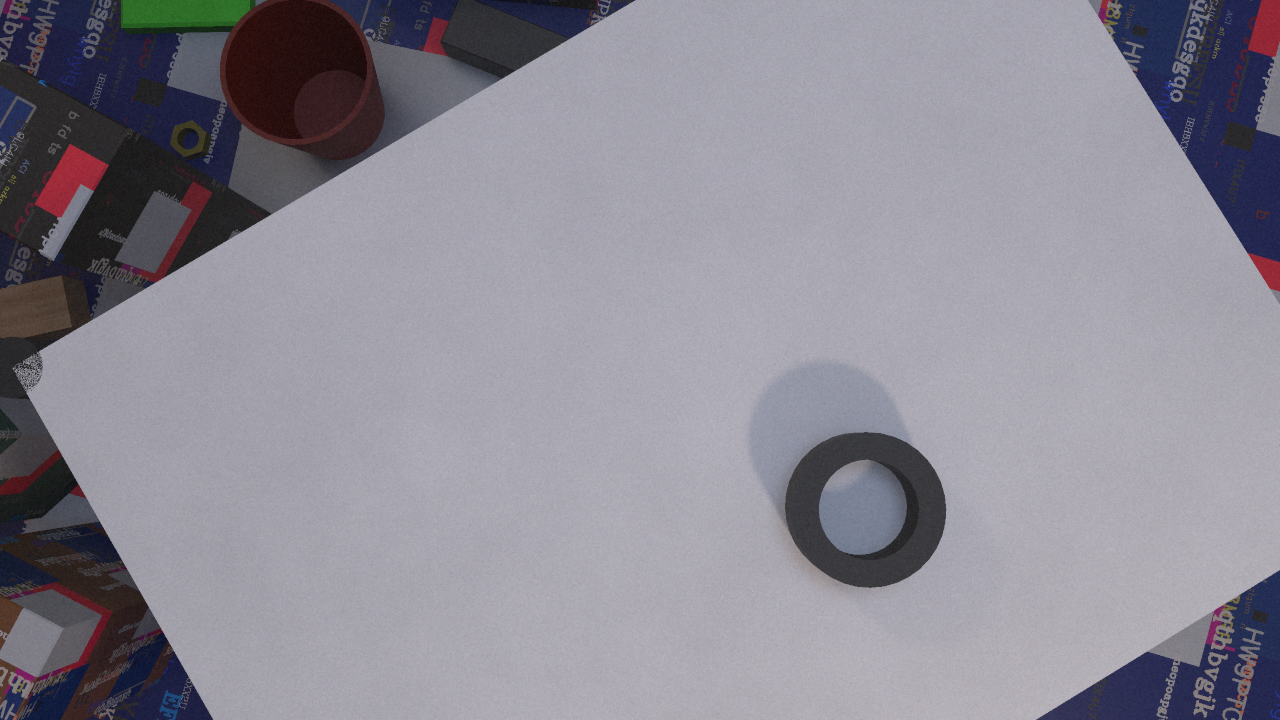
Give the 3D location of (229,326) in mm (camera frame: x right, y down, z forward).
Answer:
(-138, -11, 441)

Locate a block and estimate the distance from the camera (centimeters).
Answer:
(495, 38), 74.6 centimeters

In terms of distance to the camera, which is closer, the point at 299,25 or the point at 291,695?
the point at 291,695

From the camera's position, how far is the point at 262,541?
17.21 inches

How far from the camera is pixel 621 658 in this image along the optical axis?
17.12 inches

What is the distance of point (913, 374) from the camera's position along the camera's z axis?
17.33 inches

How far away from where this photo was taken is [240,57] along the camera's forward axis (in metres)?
0.69

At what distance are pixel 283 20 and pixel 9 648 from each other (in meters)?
0.34

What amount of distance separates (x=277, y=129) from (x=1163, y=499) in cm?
50.4

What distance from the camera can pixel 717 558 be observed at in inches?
17.19

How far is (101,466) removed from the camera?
0.44m

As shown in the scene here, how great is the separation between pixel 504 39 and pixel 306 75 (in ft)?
0.39

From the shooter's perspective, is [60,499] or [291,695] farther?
[60,499]

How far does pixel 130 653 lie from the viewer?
0.67 m

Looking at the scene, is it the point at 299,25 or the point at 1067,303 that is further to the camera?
the point at 299,25

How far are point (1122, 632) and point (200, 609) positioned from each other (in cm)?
30.7

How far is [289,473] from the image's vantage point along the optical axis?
438mm

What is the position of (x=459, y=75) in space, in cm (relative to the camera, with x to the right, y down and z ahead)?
(-10.7, -16.8, 77.4)
